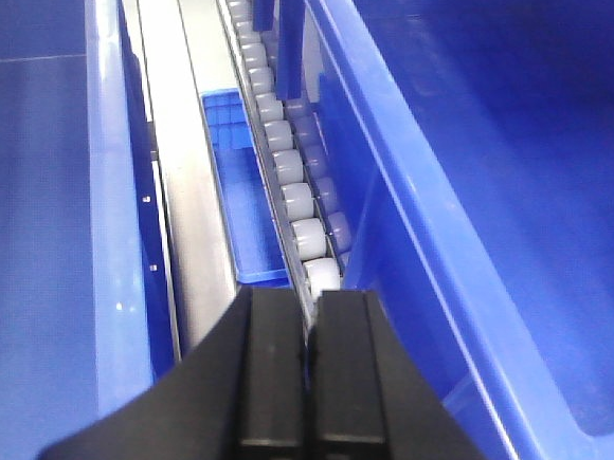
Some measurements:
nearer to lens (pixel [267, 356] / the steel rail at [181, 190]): Pixel [267, 356].
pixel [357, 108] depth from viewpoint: 232 mm.
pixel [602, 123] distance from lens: 480 mm.
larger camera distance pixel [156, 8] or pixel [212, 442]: Pixel [156, 8].
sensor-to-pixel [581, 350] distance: 351 mm.
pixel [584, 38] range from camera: 516 mm.
